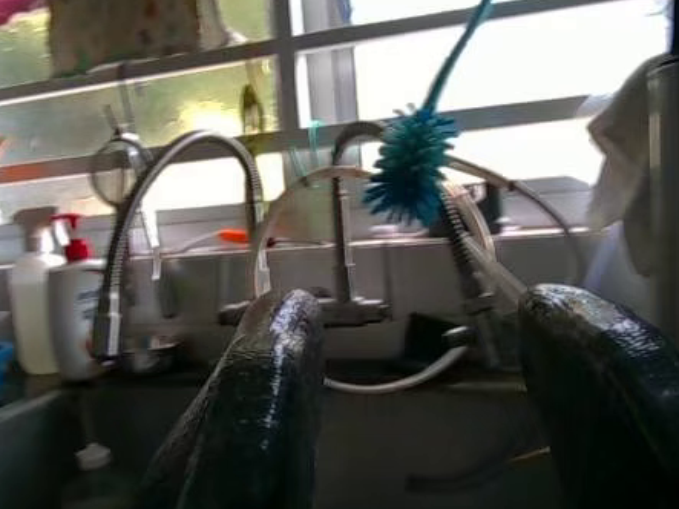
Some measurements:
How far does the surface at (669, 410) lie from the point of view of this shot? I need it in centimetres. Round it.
Depth: 6 cm.

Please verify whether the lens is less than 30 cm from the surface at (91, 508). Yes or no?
No.

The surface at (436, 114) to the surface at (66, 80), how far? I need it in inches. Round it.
About 21 in, straight-line.

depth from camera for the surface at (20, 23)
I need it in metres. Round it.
I'd say 0.79 m.

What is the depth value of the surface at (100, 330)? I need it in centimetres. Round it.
Somewhere near 48 cm.

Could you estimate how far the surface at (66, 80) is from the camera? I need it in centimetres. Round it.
77 cm from the camera.

